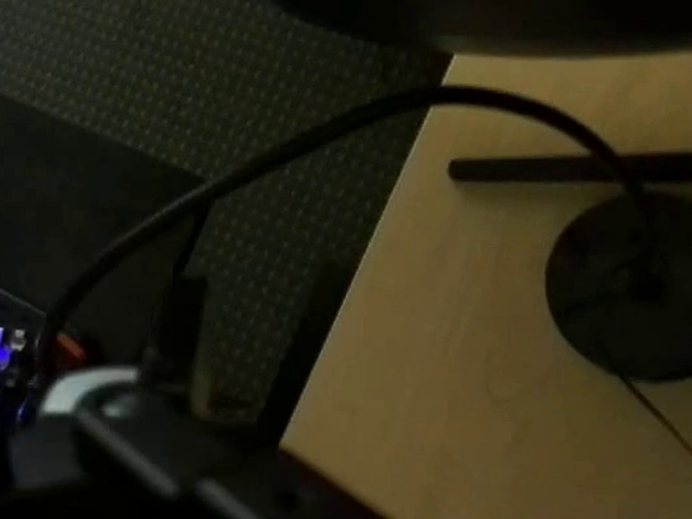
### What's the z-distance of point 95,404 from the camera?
0.11m

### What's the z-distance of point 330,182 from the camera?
1.54m

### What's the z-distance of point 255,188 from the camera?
1.58m

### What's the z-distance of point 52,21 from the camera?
1.80m

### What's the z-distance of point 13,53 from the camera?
1.81m

